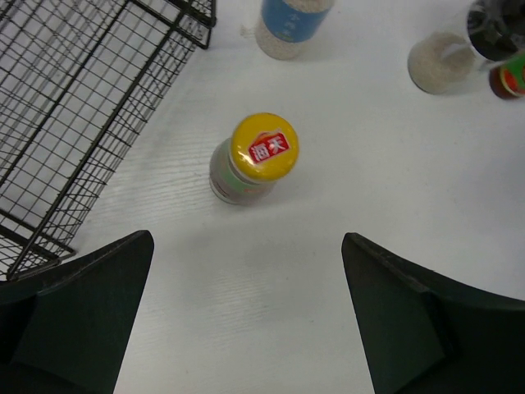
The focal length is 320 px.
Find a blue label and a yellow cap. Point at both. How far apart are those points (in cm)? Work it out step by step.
Blue label: at (290, 25), depth ~ 27.5 cm
Yellow cap: at (265, 141), depth ~ 14.7 cm
Offset in the image plane ~ 12.8 cm
Depth offset = 27.5 - 14.7 = 12.8 cm
Distance = sqrt(offset in the image plane**2 + depth offset**2) = sqrt(12.8**2 + 12.8**2) = 18.1 cm
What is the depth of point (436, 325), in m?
0.071
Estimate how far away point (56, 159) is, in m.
0.304
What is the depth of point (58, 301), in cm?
8.1
